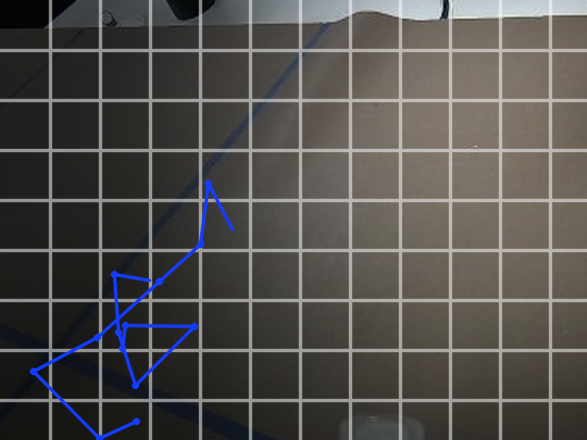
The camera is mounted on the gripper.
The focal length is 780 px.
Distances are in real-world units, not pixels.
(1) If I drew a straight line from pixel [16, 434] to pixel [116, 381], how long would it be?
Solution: about 7.4 cm
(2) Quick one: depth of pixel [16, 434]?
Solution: about 52.8 cm
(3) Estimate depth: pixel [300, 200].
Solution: about 57.9 cm
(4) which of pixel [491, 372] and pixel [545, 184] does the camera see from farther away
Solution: pixel [545, 184]
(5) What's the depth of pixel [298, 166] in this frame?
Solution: about 60.9 cm
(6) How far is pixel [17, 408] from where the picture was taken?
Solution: about 54.5 cm
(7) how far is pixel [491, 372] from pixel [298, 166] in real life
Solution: about 25.2 cm
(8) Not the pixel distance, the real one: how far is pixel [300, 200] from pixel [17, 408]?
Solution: about 24.1 cm
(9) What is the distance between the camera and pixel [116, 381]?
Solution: about 52.4 cm
